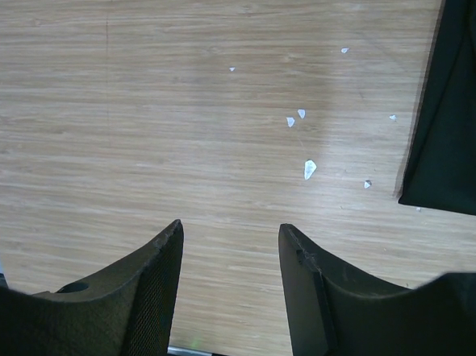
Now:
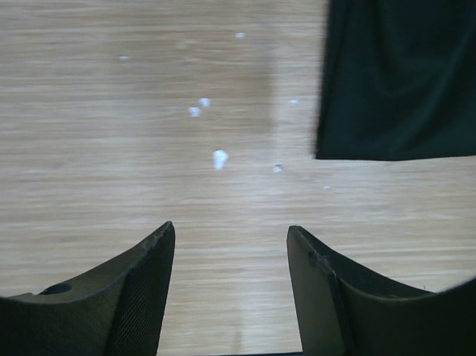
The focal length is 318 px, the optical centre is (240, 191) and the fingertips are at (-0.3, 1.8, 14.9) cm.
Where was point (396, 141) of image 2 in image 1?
out of view
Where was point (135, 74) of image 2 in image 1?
[240, 84]
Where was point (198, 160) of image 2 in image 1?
[288, 168]
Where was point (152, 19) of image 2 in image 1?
[262, 35]
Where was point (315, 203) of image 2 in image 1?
[404, 224]
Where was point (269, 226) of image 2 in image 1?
[350, 242]
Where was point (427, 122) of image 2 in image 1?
out of view
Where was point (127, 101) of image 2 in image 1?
[229, 108]
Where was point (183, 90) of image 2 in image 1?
[282, 101]
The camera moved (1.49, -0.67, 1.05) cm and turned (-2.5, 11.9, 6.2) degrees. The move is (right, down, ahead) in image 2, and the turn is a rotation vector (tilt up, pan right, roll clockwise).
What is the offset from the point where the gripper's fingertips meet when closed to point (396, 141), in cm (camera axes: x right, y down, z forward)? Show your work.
Match in image 1: out of view, so can't triangulate
Estimated depth ≈ 24.2 cm
Right of the camera = (x - centre x) · depth / focal length = (396 - 240) · 24.2 / 318 = 11.9 cm
Down from the camera = (y - centre y) · depth / focal length = (141 - 191) · 24.2 / 318 = -3.8 cm
From the fingertips = (right, down, depth) - fingertips = (11.9, -3.8, 24.2) - (-0.3, 1.8, 14.9) = (12.2, -5.6, 9.3) cm
Between the fingers? no
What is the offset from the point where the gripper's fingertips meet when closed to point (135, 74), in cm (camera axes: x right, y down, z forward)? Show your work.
Match in image 1: (240, 84)
Lens distortion: small, but the point shifts too little to triangulate reliably
Estimated depth ≈ 22.2 cm
Right of the camera = (x - centre x) · depth / focal length = (135 - 240) · 22.2 / 318 = -7.3 cm
Down from the camera = (y - centre y) · depth / focal length = (74 - 191) · 22.2 / 318 = -8.2 cm
From the fingertips = (right, down, depth) - fingertips = (-7.3, -8.2, 22.2) - (-0.3, 1.8, 14.9) = (-7.0, -10.0, 7.3) cm
Between the fingers? no
